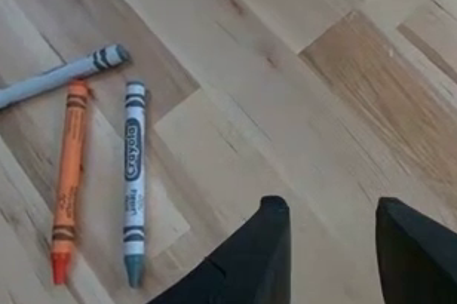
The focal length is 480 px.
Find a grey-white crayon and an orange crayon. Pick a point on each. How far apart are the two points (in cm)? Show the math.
Grey-white crayon: at (109, 55), depth ≈ 22.9 cm
Orange crayon: at (79, 91), depth ≈ 22.5 cm
Difference across the image ≈ 2.2 cm
Depth difference = 22.9 − 22.5 = 0.4 cm
Distance = √(difference across the image² + depth difference²) = √(2.2² + 0.4²) = 2.2 cm
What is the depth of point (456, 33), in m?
0.227
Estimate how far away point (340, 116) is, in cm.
21.9
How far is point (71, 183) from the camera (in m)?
0.212
